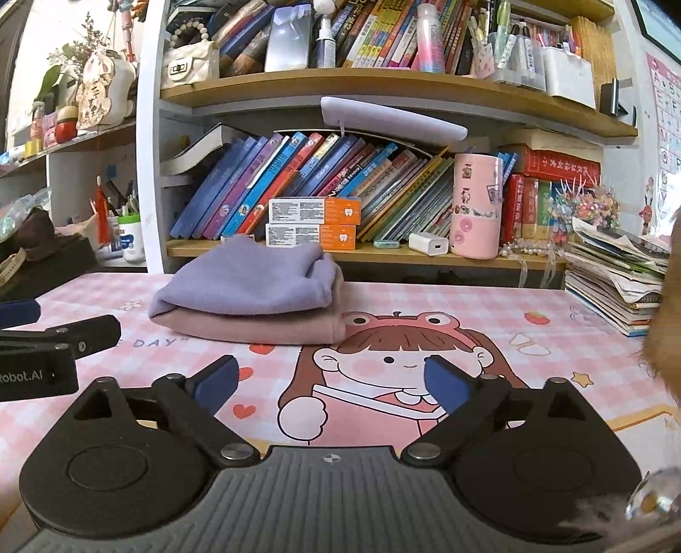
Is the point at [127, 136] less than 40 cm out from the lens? no
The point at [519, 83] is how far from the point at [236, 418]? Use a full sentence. The actual distance between the point at [236, 418] and the point at [519, 83] is close to 56 cm.
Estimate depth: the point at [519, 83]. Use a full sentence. The point at [519, 83] has a depth from the camera of 35 cm.
